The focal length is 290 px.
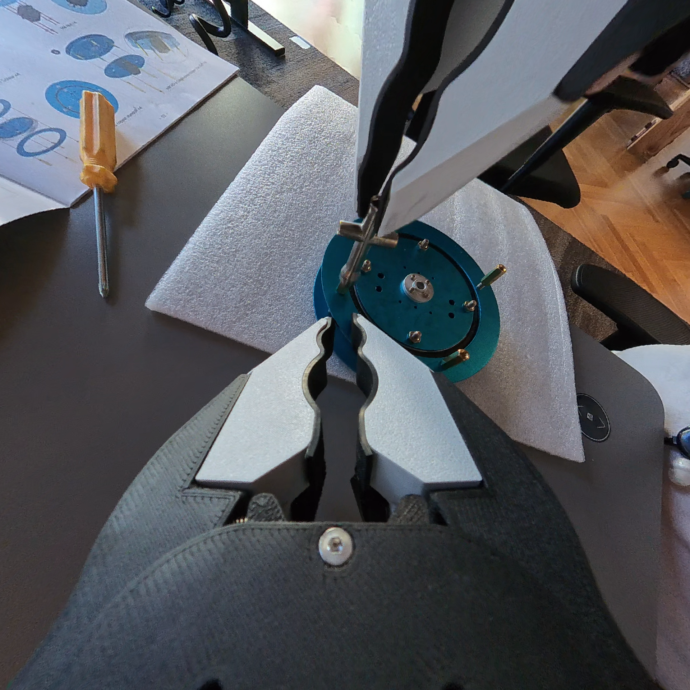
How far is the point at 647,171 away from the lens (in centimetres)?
241.2

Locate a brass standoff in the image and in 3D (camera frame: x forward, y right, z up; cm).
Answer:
[341,289], at (15.3, -0.2, 2.9)

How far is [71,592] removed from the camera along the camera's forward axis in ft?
0.358

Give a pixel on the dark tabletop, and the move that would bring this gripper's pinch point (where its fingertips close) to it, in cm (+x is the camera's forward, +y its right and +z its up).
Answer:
(112, 373), offset (-1.1, -11.3, -2.8)

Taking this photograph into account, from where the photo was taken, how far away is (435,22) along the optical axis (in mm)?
77

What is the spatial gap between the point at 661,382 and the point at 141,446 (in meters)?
0.407

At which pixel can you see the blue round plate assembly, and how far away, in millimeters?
(429, 298), 176 millimeters

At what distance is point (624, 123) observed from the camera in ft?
8.968

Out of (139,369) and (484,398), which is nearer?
(139,369)

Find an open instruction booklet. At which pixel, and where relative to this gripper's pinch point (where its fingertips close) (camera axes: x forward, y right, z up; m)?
(156,74), offset (0.078, -0.149, 0.201)

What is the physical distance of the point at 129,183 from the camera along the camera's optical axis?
0.187 meters

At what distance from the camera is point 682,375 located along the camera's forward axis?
0.859ft

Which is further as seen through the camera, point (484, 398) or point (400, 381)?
point (484, 398)

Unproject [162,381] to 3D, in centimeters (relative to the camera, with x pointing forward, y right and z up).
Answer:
(14.6, -9.2, -1.8)

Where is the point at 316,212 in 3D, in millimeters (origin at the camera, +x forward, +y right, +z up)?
(216, -21, 99)

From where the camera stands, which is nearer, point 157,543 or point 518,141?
point 157,543

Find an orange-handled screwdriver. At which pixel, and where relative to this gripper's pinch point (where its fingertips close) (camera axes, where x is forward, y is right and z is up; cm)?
(97,149), offset (1.8, -14.5, 10.1)

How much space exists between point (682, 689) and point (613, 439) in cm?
19.9

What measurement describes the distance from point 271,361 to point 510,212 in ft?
1.078

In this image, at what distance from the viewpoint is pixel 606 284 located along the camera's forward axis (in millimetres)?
456

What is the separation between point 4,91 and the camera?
0.599ft

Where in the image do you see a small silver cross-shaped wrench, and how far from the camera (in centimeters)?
(364, 246), 12.9 centimeters

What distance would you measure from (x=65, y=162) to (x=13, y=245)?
0.065m
